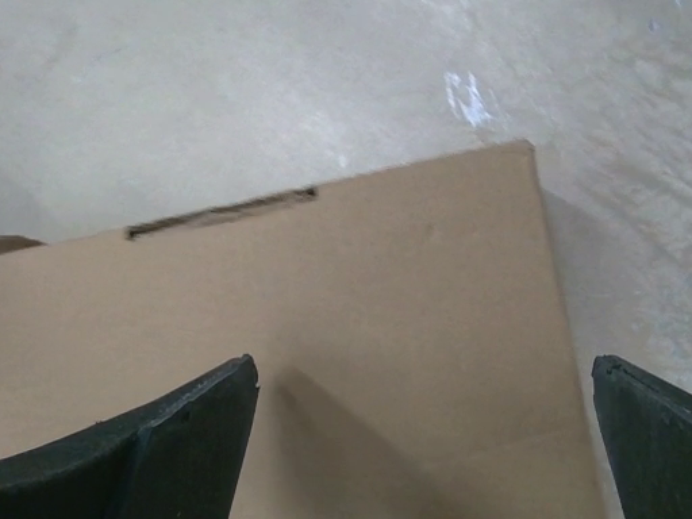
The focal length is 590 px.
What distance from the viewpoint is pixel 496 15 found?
0.218m

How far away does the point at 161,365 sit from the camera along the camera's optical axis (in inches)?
7.01

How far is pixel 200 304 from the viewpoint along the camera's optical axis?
0.176 metres

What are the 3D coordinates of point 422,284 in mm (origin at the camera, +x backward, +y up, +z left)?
(-157, -7, -21)

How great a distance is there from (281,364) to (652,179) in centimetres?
14.1

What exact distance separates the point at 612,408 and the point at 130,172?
22.1cm

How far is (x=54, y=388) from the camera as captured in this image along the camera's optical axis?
188 mm

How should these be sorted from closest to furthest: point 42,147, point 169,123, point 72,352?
point 72,352, point 169,123, point 42,147

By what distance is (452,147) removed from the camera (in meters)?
0.220

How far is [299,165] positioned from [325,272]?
8.7 centimetres

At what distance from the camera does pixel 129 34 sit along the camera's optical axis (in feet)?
0.898

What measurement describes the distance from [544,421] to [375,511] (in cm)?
5.1

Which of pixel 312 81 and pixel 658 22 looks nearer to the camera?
pixel 658 22

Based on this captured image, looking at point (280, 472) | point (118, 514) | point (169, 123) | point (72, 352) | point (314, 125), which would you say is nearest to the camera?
point (118, 514)

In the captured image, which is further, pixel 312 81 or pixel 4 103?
pixel 4 103

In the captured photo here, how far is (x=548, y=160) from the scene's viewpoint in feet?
0.682

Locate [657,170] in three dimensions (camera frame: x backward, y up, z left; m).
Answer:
(-0.195, 0.032, -0.111)

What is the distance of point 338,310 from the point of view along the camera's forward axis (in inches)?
6.44

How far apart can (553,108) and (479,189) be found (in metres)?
0.078

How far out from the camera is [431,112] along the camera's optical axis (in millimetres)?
224

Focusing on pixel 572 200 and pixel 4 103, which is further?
pixel 4 103

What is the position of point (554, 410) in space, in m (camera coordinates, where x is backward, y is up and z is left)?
(-0.144, -0.038, -0.053)

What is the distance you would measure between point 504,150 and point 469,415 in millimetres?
71
